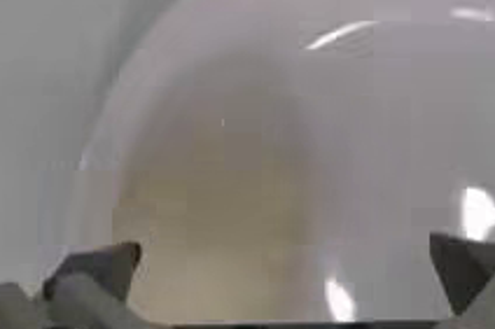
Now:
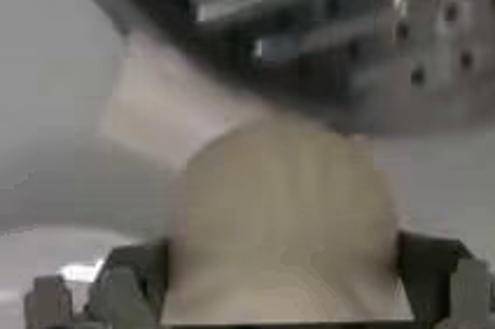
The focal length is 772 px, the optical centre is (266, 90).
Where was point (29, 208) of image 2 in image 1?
out of view
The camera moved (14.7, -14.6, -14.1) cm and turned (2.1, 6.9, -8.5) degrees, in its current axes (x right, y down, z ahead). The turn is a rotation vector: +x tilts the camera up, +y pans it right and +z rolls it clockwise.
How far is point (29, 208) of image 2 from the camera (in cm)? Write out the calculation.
Match in image 1: out of view, so can't triangulate
Depth: about 48.9 cm
